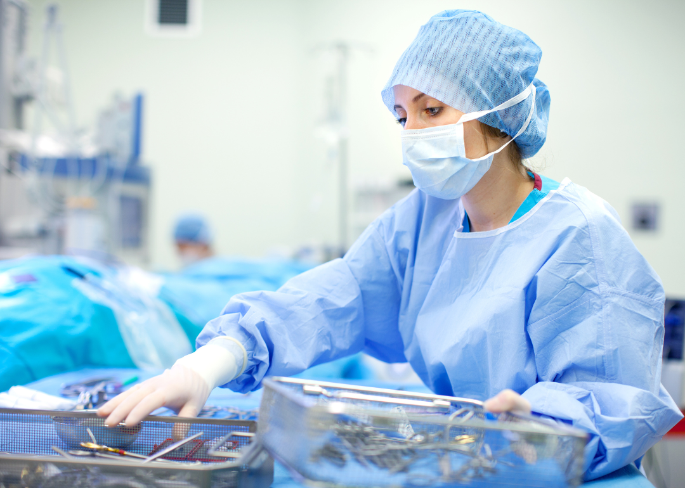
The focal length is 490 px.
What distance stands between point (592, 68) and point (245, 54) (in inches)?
113

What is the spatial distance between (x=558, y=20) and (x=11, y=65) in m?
2.56

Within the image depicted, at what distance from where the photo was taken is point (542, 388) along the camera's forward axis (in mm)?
704

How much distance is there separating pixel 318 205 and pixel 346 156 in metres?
0.58

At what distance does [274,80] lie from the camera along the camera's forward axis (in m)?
4.36

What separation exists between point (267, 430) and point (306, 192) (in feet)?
12.7

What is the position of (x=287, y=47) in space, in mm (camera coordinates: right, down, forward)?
(-493, -1764, 4367)

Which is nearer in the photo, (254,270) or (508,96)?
(508,96)

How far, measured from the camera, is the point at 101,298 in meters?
1.35

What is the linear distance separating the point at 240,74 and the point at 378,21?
1930 millimetres

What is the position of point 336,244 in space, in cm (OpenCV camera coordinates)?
(-5, 1, 403)

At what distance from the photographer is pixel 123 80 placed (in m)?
4.24

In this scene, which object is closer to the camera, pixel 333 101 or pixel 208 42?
pixel 333 101

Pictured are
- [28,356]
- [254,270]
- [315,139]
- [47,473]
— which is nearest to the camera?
[47,473]

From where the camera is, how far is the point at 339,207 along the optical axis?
4.07 meters

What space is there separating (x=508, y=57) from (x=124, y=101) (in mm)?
2599

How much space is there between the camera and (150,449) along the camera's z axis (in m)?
0.69

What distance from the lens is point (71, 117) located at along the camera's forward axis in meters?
2.56

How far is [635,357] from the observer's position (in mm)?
704

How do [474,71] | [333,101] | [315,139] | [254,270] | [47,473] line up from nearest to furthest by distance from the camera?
1. [47,473]
2. [474,71]
3. [254,270]
4. [333,101]
5. [315,139]

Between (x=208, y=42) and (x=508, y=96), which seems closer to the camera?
(x=508, y=96)

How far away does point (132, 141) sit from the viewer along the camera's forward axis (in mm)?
2822

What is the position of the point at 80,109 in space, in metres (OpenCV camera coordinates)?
(-2.28, -1.17, 4.22)
